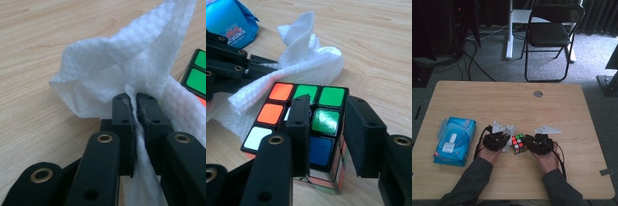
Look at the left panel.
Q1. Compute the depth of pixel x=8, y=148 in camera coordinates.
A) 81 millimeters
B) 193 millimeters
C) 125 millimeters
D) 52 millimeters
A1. C

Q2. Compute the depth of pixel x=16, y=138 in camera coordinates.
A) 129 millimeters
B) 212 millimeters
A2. A

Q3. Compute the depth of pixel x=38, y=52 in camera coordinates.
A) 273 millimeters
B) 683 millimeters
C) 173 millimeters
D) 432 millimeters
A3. C

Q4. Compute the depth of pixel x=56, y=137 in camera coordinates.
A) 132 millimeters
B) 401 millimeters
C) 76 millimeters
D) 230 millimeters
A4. A

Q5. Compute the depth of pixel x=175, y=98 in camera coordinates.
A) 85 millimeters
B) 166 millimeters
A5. A

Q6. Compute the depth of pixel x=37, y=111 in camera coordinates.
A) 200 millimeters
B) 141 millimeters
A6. B

